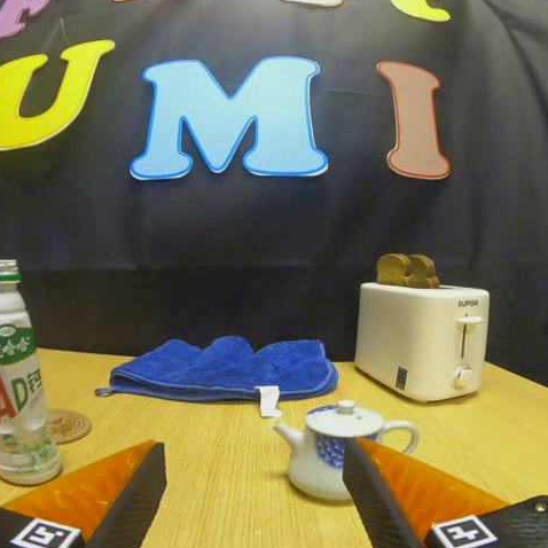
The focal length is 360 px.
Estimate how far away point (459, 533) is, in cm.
6.0
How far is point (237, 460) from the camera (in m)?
0.300
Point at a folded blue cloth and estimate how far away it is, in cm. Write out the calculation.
Location: (226, 369)
Edges: (112, 369), (335, 369)
Apparent size = 335 − 112 = 223 px
Real size ≈ 31.5 cm
Depth = focal length × real size / apparent size = 360 × 31.5 / 223 = 50.9 cm
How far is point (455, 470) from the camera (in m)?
0.242
